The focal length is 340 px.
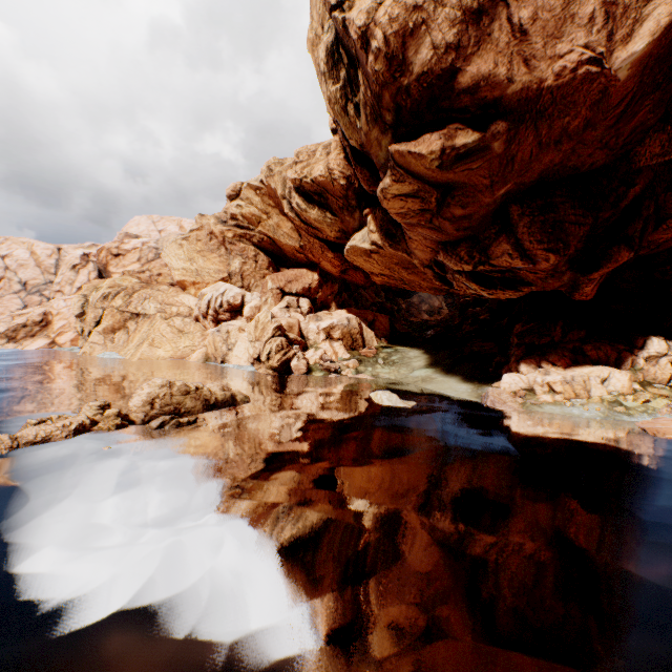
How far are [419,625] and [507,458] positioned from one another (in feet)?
41.1

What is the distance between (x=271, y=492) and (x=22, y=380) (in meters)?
36.9

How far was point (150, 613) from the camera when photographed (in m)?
7.94

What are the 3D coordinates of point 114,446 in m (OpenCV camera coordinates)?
(-11.85, 5.94, 18.02)

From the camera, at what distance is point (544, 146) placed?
21391 millimetres

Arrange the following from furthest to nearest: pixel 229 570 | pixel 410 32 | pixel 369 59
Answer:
pixel 369 59, pixel 410 32, pixel 229 570

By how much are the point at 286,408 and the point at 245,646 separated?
65.0 ft

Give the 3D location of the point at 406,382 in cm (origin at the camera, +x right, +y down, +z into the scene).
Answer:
(862, 568, 4084)

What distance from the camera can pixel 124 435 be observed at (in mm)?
19781

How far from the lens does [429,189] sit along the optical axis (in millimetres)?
25547

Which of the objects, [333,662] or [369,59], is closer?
[333,662]

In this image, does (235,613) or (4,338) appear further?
(4,338)

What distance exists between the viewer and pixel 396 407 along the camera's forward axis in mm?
28312

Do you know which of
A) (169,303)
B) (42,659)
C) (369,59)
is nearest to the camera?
(42,659)

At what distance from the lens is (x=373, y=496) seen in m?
13.7

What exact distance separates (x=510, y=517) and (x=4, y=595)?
15.2m

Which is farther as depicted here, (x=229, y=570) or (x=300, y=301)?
(x=300, y=301)

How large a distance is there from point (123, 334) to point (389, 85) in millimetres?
60693

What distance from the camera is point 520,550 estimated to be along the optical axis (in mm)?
10617

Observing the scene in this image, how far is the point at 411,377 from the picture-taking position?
4238 cm

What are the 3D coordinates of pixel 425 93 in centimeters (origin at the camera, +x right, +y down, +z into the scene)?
(560, -1509, 2095)

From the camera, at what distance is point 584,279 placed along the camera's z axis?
1172 inches

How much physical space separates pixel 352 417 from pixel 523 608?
1697 cm
